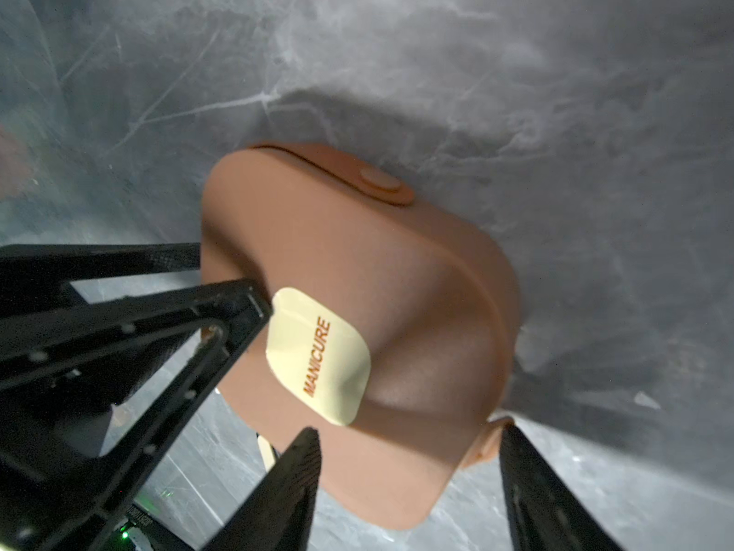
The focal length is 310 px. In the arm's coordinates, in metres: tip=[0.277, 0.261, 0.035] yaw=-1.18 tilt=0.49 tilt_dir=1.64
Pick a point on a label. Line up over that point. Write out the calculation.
Label: pixel (318, 355)
Spot straight below the gripper: (395, 447)
Error right in the picture: about -0.026 m
Error up in the picture: about 0.024 m
Picture right, in the arm's axes = (cos(yaw), sin(yaw)) = (cos(-1.18), sin(-1.18)) = (0.381, -0.925)
Picture up, in the arm's axes = (-sin(yaw), cos(yaw)) = (0.925, 0.381)
Move = error right * picture right + error up * picture up = -0.026 * (0.381, -0.925) + 0.024 * (0.925, 0.381) = (0.012, 0.033) m
Target = tip + move = (0.277, 0.261) + (0.012, 0.033) = (0.289, 0.294) m
Distance to move = sqrt(0.012^2 + 0.033^2) = 0.035 m
Lined up before moving (within 0.02 m)? 0.035 >= 0.02, so no
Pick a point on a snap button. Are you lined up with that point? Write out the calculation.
Snap button: pixel (378, 181)
Spot straight below the gripper: (395, 447)
Error right in the picture: about -0.011 m
Error up in the picture: about 0.073 m
Picture right, in the arm's axes = (cos(yaw), sin(yaw)) = (cos(-1.18), sin(-1.18)) = (0.381, -0.925)
Picture up, in the arm's axes = (-sin(yaw), cos(yaw)) = (0.925, 0.381)
Move = error right * picture right + error up * picture up = -0.011 * (0.381, -0.925) + 0.073 * (0.925, 0.381) = (0.063, 0.038) m
Target = tip + move = (0.277, 0.261) + (0.063, 0.038) = (0.340, 0.299) m
Distance to move = sqrt(0.063^2 + 0.038^2) = 0.074 m
Lined up (within 0.02 m)? 0.074 >= 0.02, so no
